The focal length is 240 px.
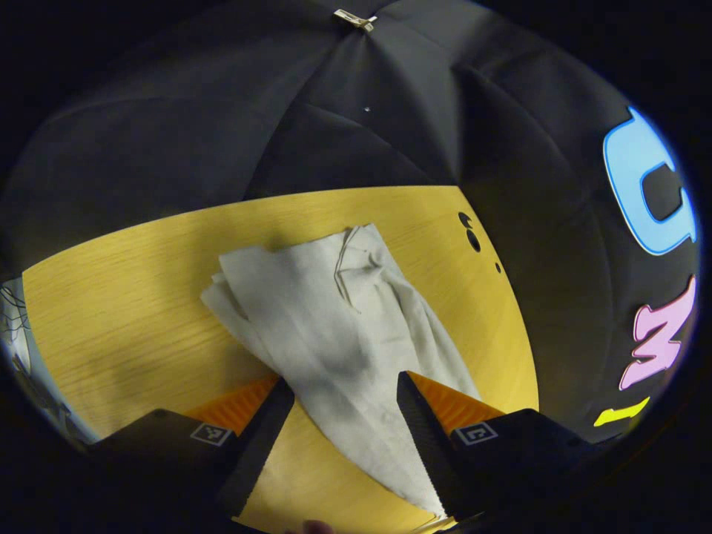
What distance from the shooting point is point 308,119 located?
47.1 cm

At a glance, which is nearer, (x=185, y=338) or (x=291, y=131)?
(x=185, y=338)

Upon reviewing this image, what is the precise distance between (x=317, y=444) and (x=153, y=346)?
13.0cm

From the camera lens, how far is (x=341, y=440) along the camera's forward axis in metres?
0.13

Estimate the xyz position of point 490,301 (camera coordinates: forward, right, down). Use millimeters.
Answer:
(415, 269, 76)

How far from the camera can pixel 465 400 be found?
9.1 centimetres

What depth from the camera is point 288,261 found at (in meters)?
0.16

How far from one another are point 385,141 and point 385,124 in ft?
0.18

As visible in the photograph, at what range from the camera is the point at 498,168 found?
44.6cm

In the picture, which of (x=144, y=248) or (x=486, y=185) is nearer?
(x=144, y=248)

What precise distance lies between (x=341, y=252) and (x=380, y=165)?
515 mm

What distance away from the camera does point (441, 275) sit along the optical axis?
0.31 m

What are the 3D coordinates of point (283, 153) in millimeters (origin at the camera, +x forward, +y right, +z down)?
(544, -188, -346)

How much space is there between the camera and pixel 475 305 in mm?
359

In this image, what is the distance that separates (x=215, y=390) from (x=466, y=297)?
1.148 feet

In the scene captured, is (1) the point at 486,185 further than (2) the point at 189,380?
Yes

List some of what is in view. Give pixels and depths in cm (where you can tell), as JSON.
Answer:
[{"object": "yellow wooden table", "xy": [114, 311]}, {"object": "booth wall", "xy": [351, 111], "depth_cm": 46.8}, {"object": "small shiny metal clip", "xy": [355, 19]}]

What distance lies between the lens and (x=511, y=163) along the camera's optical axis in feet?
1.33
